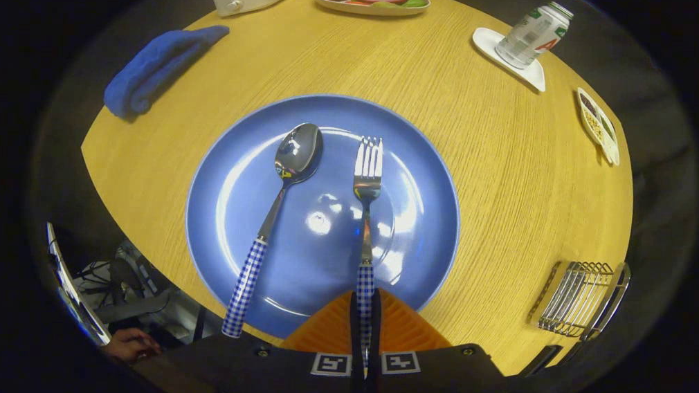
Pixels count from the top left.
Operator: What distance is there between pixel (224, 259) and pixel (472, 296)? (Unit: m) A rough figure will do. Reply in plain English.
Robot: The distance is about 0.22 m.
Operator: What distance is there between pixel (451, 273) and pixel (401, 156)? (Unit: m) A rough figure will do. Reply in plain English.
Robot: The distance is about 0.12 m.
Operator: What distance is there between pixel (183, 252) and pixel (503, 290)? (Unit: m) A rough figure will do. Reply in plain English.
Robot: The distance is about 0.32 m.
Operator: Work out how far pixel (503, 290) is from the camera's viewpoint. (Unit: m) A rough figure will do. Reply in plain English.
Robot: 0.17 m from the camera.
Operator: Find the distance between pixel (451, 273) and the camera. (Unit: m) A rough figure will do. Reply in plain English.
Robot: It's roughly 0.17 m from the lens.
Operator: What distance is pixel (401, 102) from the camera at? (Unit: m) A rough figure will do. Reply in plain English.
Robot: The depth is 0.20 m.
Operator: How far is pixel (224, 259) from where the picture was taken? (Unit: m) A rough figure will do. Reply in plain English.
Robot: Roughly 0.16 m from the viewpoint.
